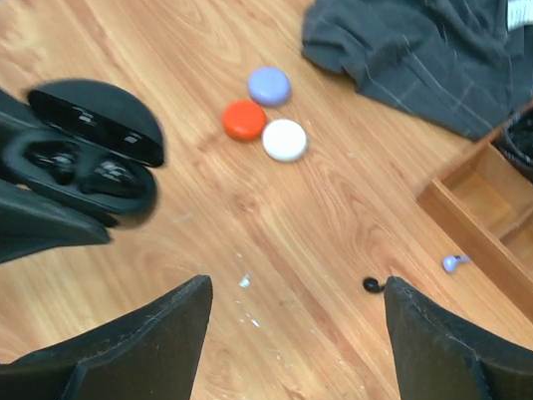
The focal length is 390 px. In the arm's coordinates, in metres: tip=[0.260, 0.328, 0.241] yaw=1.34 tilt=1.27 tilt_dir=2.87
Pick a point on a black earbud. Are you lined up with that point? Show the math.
Black earbud: pixel (54, 156)
Where the gripper would land if it went straight down: (274, 353)
Error right in the image ≈ -0.085 m
Error up in the image ≈ 0.034 m
Image right, in the arm's axes = (cos(yaw), sin(yaw)) = (cos(1.34), sin(1.34)) = (0.229, 0.973)
Image up, in the arm's axes = (-sin(yaw), cos(yaw)) = (-0.973, 0.229)
Move = error right · image right + error up · image up = -0.085 · (0.229, 0.973) + 0.034 · (-0.973, 0.229) = (-0.053, -0.075) m
Goal = tip + move = (0.260, 0.328) + (-0.053, -0.075) = (0.207, 0.253) m
Length of the move = √((-0.053)² + (-0.075)²) = 0.092 m
Lined up (within 0.02 m)? 0.092 ≥ 0.02, so no
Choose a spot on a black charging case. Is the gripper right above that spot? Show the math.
Black charging case: pixel (96, 123)
Where the gripper would land if it went straight down: (274, 353)
Error right in the image ≈ -0.071 m
Error up in the image ≈ 0.043 m
Image right, in the arm's axes = (cos(yaw), sin(yaw)) = (cos(1.34), sin(1.34)) = (0.229, 0.973)
Image up, in the arm's axes = (-sin(yaw), cos(yaw)) = (-0.973, 0.229)
Move = error right · image right + error up · image up = -0.071 · (0.229, 0.973) + 0.043 · (-0.973, 0.229) = (-0.058, -0.059) m
Goal = tip + move = (0.260, 0.328) + (-0.058, -0.059) = (0.202, 0.269) m
Length of the move = √((-0.058)² + (-0.059)²) = 0.083 m
Lined up (within 0.02 m)? 0.083 ≥ 0.02, so no
